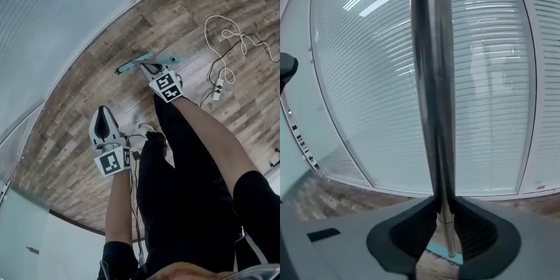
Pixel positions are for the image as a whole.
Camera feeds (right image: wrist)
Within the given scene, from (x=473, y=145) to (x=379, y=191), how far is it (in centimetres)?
81.8

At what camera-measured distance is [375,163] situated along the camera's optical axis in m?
0.709

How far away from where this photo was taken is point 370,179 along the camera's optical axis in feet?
2.816

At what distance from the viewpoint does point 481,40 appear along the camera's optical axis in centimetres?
24.2

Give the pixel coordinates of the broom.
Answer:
(433,98)

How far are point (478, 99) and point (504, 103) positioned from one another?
91 mm

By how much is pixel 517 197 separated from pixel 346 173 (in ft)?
4.518

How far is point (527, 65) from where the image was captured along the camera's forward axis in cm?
21.1

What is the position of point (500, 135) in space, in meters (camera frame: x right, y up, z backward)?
(0.293, 0.015, -0.349)

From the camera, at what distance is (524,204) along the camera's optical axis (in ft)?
1.296

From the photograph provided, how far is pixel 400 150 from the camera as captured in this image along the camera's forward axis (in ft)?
1.853

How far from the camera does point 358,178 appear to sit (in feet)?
3.133

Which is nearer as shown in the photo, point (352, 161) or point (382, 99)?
point (382, 99)

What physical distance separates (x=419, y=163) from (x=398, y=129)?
0.193 metres

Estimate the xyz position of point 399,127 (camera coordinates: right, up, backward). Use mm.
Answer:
(-91, 54, -500)

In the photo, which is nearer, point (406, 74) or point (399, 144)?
point (406, 74)

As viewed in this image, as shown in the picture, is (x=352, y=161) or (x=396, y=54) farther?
(x=352, y=161)

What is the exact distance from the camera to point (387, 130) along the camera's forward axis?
535mm
